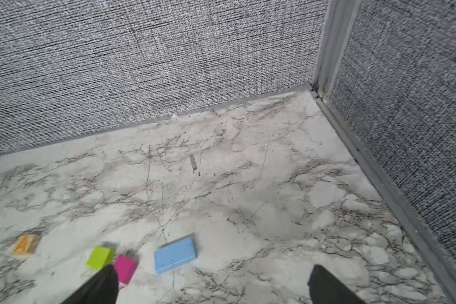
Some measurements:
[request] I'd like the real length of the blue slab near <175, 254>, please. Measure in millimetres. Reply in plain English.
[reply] A ruler laid along the blue slab near <175, 254> would read about 59 mm.
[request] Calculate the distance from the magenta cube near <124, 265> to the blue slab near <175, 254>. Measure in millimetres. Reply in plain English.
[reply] The magenta cube near <124, 265> and the blue slab near <175, 254> are 78 mm apart.
